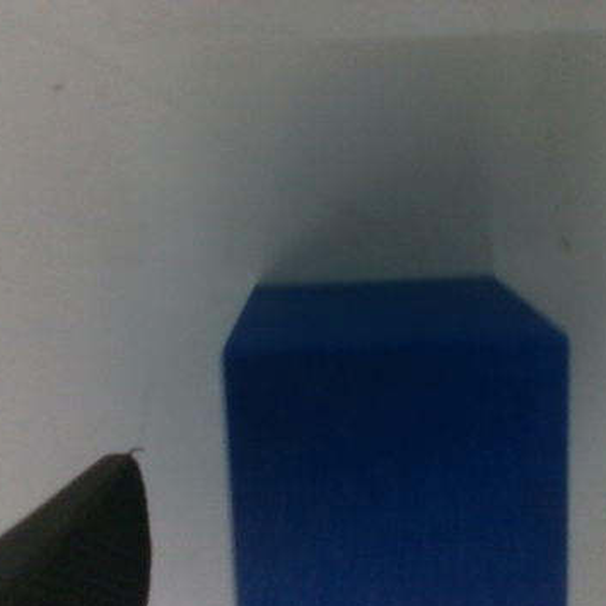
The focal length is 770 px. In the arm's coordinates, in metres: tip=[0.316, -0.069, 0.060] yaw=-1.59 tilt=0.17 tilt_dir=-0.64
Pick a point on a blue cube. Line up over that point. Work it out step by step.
Blue cube: at (396, 446)
Spot straight below the gripper: (381, 509)
Offset right in the image ≈ 0.002 m
Offset up in the image ≈ 0.010 m
Image right, in the arm's axes = (cos(yaw), sin(yaw)) = (cos(-1.59), sin(-1.59)) = (-0.019, -1.000)
Image up, in the arm's axes = (-sin(yaw), cos(yaw)) = (1.000, -0.019)
Move = offset right * image right + offset up * image up = 0.002 * (-0.019, -1.000) + 0.010 * (1.000, -0.019) = (0.010, -0.002) m
New position = tip + move = (0.316, -0.069) + (0.010, -0.002) = (0.326, -0.071) m
Distance to move = sqrt(0.010^2 + (-0.002)^2) = 0.010 m
Lined up before moving (within 0.02 m)? 0.010 < 0.02, so yes
